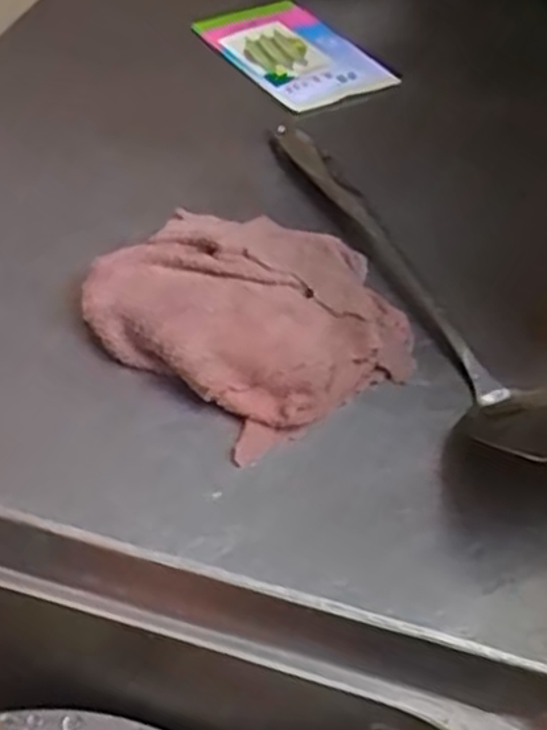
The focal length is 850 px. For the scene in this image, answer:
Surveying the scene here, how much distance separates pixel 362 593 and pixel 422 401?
129 millimetres

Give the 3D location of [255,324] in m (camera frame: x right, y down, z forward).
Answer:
(-0.010, -0.022, 0.464)

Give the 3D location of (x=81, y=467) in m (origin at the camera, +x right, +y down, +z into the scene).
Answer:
(-0.095, 0.051, 0.418)

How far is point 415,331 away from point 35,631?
275 millimetres

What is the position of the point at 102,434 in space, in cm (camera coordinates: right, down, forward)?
(-8.9, 3.6, 43.8)

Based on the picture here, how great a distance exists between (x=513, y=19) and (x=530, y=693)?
0.772m

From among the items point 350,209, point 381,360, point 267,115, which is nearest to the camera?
point 381,360

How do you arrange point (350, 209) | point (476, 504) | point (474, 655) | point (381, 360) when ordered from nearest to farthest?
point (474, 655) < point (476, 504) < point (381, 360) < point (350, 209)

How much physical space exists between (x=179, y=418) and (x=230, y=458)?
1.58 inches

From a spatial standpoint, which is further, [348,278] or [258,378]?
[348,278]

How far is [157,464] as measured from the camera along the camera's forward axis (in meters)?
0.427

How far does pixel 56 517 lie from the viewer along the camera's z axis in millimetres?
395

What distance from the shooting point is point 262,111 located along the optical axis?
2.233ft

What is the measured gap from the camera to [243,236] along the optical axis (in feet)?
1.682

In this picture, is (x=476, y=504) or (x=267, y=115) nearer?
(x=476, y=504)

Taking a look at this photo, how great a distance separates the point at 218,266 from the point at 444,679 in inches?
9.63

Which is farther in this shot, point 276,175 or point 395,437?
point 276,175

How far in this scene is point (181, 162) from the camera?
2.113 ft

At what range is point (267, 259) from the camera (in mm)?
492

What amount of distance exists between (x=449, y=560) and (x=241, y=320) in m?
0.165

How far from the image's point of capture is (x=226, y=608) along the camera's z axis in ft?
1.272

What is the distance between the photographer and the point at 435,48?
1038 millimetres

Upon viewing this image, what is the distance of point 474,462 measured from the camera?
1.463ft
